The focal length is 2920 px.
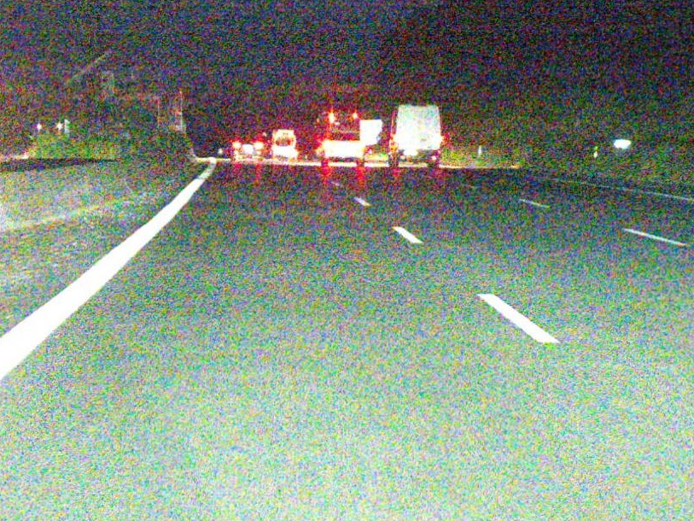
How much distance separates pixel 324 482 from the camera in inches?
488

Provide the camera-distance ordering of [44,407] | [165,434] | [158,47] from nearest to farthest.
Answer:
[165,434], [44,407], [158,47]

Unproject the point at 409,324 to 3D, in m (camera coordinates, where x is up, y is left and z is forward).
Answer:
(-0.48, -0.47, 22.08)

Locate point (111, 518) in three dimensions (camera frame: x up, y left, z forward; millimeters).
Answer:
(-978, 901, 11224)

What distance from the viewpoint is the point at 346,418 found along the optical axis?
15.0 m

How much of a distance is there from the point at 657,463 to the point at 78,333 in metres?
8.10

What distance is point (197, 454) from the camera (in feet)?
43.9

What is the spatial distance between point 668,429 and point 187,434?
2442mm

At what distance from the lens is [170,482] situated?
12.5 metres

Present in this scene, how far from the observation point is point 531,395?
54.0 feet

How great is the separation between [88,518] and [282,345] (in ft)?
28.4

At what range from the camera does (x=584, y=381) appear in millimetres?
17407

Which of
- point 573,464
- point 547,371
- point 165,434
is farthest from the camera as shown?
point 547,371

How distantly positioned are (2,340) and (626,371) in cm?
436

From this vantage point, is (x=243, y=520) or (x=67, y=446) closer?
(x=243, y=520)

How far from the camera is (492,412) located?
50.7ft

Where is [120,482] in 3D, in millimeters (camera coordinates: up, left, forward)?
(-909, 929, 12051)

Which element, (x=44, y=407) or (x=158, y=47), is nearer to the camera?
(x=44, y=407)

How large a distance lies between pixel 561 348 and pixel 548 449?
591cm

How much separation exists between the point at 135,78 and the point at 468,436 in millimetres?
64495

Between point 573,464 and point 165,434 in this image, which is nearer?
point 573,464

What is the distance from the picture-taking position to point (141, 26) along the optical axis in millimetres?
78829

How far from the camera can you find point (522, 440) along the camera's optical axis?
14081 millimetres
